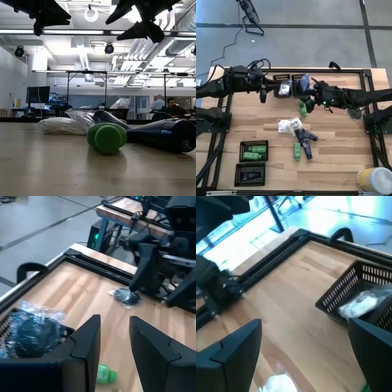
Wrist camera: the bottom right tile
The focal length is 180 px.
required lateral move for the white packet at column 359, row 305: right
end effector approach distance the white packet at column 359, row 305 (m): 0.208
